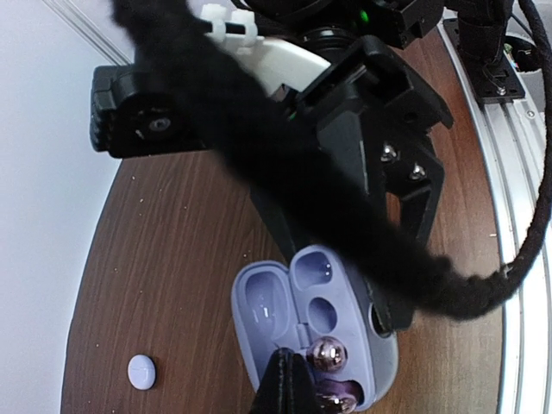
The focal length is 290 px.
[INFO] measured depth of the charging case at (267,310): 4.1 inches.
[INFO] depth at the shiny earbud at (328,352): 3.5 inches.
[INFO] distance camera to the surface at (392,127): 3.9 inches.
